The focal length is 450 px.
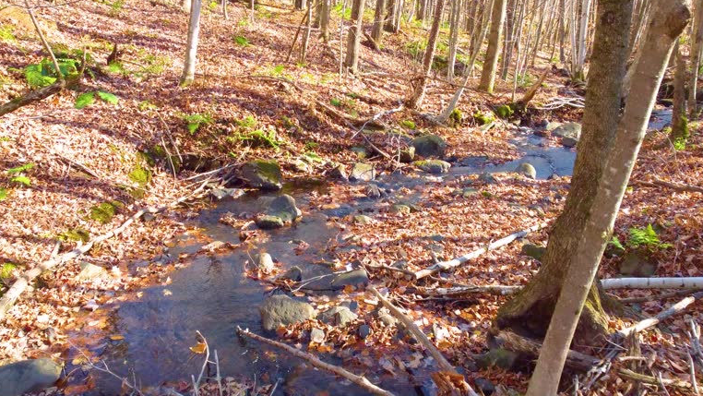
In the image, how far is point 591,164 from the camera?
395cm

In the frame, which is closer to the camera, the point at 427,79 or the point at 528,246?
the point at 528,246

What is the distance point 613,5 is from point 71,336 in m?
6.66

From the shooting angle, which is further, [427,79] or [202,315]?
[427,79]

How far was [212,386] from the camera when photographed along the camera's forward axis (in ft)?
15.9

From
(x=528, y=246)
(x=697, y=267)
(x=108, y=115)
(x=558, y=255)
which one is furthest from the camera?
(x=108, y=115)

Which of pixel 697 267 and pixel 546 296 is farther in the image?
pixel 697 267

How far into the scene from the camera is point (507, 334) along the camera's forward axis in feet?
15.3

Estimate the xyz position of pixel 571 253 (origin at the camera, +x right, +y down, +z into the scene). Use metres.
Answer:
(2.01, 0.51, 4.19)

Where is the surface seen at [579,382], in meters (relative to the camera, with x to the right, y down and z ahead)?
(1.96, 1.58, 3.93)

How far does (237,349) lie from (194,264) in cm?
236

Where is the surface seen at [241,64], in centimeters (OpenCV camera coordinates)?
(-364, -441, 1487)

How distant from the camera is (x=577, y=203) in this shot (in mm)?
4113

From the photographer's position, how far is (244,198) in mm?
10219

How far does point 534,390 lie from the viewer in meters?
3.52

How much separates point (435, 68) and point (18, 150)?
18.1 metres

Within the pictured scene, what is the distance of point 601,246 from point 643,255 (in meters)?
4.45

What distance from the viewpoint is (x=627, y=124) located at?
8.09 ft

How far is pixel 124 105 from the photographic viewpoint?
1071 centimetres

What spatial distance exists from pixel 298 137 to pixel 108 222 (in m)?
5.81

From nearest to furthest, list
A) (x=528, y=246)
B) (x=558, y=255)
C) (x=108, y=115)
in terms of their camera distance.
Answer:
(x=558, y=255) < (x=528, y=246) < (x=108, y=115)

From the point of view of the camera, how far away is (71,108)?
392 inches

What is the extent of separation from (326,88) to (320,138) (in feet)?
9.54
